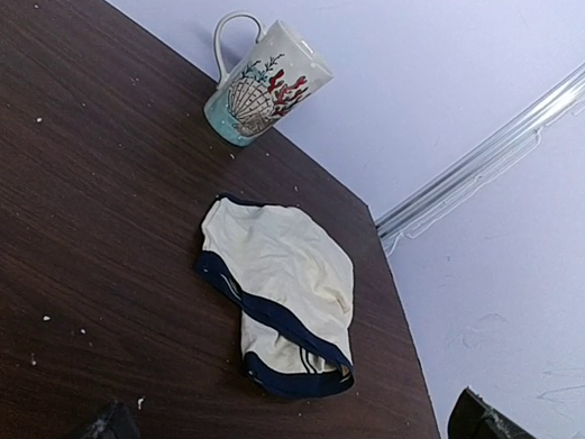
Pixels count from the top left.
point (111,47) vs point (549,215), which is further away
Point (549,215)
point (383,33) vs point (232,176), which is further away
Point (383,33)
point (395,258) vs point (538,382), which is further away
Point (395,258)
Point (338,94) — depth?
Approx. 56.2 cm
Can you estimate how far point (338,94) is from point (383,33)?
Approx. 11.9 cm
